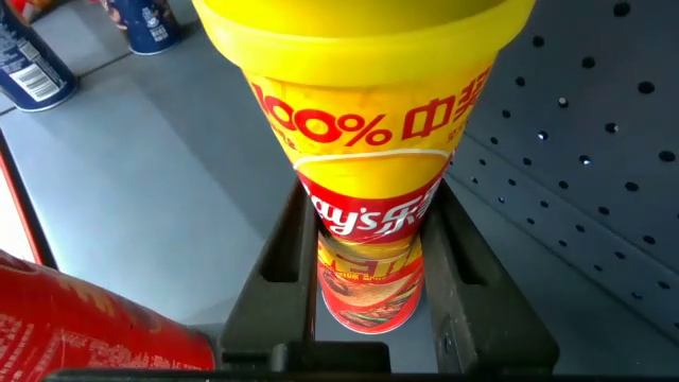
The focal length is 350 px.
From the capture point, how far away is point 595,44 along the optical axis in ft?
0.52

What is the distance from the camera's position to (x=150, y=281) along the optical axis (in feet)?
0.84

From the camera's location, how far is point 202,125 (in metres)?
0.35

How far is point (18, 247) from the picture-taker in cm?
27.9

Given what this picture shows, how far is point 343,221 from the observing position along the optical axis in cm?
9.2

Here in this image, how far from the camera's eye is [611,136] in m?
0.18

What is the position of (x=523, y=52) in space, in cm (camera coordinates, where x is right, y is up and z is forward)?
(10.3, 7.6, 18.7)

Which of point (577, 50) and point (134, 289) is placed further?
point (134, 289)

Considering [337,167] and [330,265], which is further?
[330,265]

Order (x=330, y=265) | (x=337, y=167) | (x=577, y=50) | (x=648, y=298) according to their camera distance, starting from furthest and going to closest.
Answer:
(x=648, y=298), (x=577, y=50), (x=330, y=265), (x=337, y=167)

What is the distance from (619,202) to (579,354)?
3.95 inches

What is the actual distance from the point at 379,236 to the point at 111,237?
0.869 feet

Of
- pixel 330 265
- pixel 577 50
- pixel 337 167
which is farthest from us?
pixel 577 50

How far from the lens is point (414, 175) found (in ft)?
0.25

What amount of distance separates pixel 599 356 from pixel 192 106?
39.9cm

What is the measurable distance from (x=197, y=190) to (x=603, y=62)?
0.29 meters

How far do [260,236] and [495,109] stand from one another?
192 millimetres

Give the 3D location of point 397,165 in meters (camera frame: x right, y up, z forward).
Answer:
(0.012, 0.006, 0.070)

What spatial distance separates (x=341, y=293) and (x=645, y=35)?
0.547ft

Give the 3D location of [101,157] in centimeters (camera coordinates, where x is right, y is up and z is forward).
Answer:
(-22.2, 3.3, 32.8)

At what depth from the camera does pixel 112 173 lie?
31.6 centimetres

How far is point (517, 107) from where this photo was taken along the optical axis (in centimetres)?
21.0
